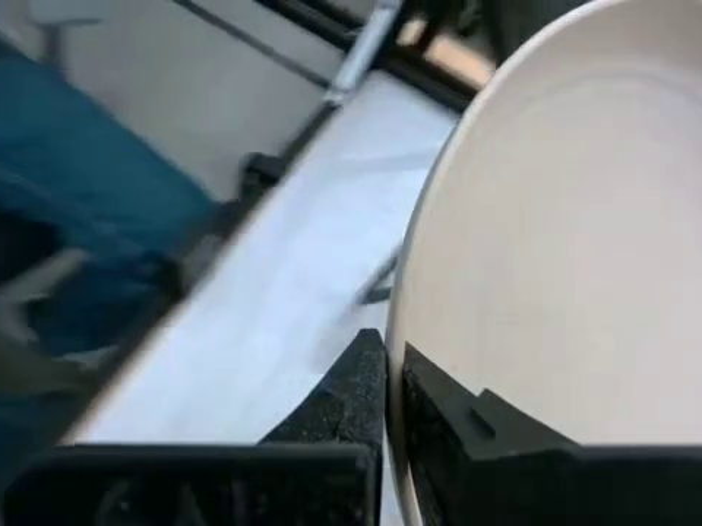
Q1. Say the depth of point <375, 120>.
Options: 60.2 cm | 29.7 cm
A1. 60.2 cm

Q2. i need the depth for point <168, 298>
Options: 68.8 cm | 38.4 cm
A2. 38.4 cm

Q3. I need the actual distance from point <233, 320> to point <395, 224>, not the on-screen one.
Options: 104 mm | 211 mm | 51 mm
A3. 211 mm

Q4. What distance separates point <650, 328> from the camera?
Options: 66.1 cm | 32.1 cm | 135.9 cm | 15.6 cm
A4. 15.6 cm

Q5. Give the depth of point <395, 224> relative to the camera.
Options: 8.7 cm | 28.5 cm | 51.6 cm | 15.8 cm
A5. 51.6 cm

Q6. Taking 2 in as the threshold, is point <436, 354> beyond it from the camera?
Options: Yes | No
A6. Yes

